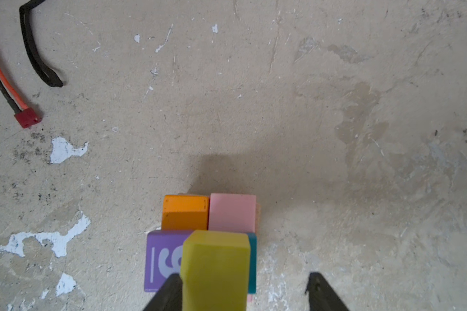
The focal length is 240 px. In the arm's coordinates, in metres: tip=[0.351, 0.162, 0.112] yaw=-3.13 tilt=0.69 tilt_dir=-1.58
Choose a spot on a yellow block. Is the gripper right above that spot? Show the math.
Yellow block: pixel (215, 273)
Going straight down, the gripper lands at: (241, 283)
Offset right in the image ≈ -0.011 m
Offset up in the image ≈ 0.003 m
Image right, in the arm's axes = (cos(yaw), sin(yaw)) = (cos(-3.13), sin(-3.13)) = (-1.000, -0.012)
Image up, in the arm's axes = (-sin(yaw), cos(yaw)) = (0.012, -1.000)
Move = offset right × image right + offset up × image up = -0.011 × (-1.000, -0.012) + 0.003 × (0.012, -1.000) = (0.011, -0.003) m
New position = tip + move = (0.351, 0.162) + (0.011, -0.003) = (0.362, 0.159) m
Distance to move = √(0.011² + (-0.003)²) = 0.011 m
Lined up (within 0.02 m)? 0.011 < 0.02, so yes
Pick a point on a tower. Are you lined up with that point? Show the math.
Tower: pixel (195, 215)
Going straight down, the gripper lands at: (241, 283)
Offset right in the image ≈ -0.028 m
Offset up in the image ≈ 0.025 m
Image right, in the arm's axes = (cos(yaw), sin(yaw)) = (cos(-3.13), sin(-3.13)) = (-1.000, -0.012)
Image up, in the arm's axes = (-sin(yaw), cos(yaw)) = (0.012, -1.000)
Move = offset right × image right + offset up × image up = -0.028 × (-1.000, -0.012) + 0.025 × (0.012, -1.000) = (0.028, -0.025) m
New position = tip + move = (0.351, 0.162) + (0.028, -0.025) = (0.379, 0.137) m
Distance to move = √(0.028² + (-0.025)²) = 0.038 m
Lined up (within 0.02 m)? 0.038 ≥ 0.02, so no
